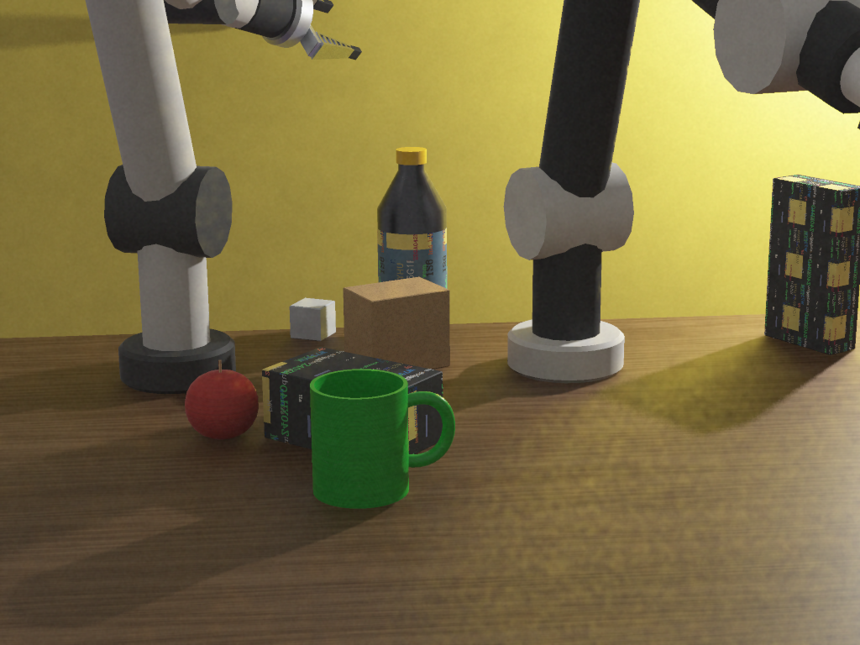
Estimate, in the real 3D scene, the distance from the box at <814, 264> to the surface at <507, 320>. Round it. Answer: 2 feet
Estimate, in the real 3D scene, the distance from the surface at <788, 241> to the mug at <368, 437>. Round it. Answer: 2 feet
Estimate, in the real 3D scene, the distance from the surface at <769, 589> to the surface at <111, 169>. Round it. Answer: 4 feet
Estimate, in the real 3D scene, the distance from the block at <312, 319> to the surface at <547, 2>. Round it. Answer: 2 feet
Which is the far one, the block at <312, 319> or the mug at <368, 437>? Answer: the block
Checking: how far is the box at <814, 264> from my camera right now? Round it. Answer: 5 feet
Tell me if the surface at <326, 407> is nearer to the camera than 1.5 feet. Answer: no
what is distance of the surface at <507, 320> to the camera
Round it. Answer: 6 feet
